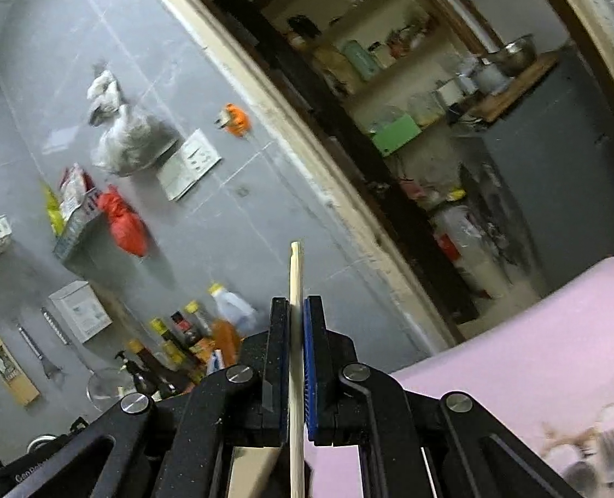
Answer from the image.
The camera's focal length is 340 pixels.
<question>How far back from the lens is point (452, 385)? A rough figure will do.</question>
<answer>About 37cm.</answer>
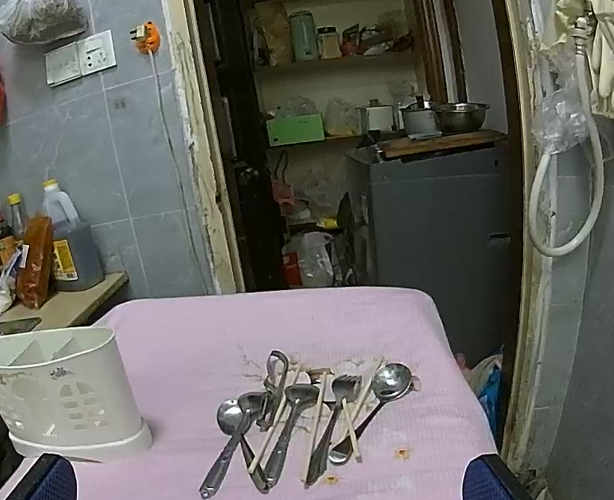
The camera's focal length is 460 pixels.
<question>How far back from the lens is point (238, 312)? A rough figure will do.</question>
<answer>About 67cm.</answer>
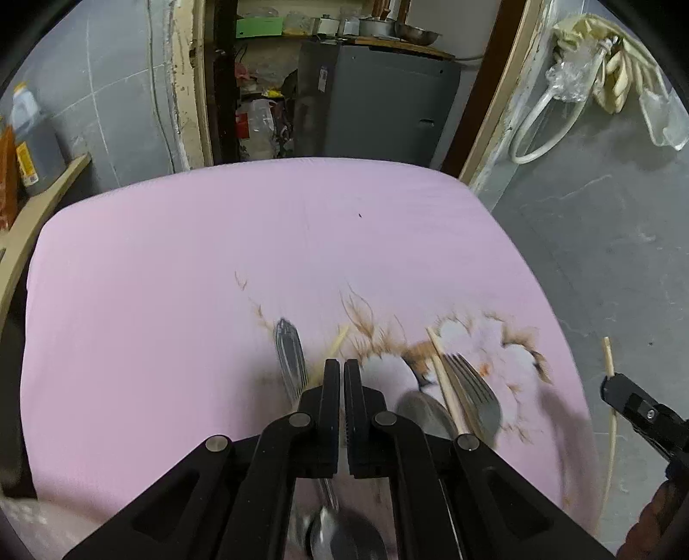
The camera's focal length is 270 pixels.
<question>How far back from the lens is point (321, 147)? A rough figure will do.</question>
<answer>About 88cm.</answer>
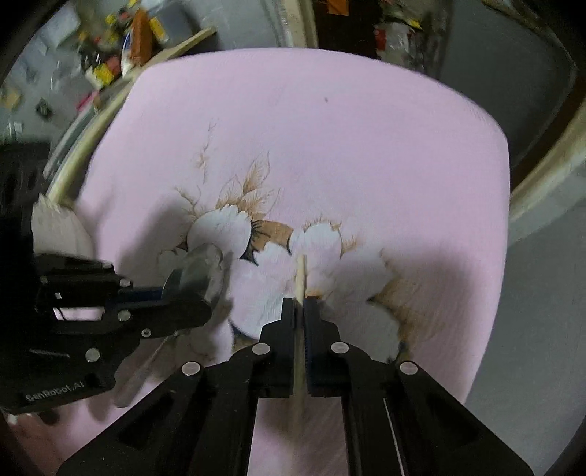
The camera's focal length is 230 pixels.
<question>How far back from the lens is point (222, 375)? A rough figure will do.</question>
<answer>About 6cm.</answer>
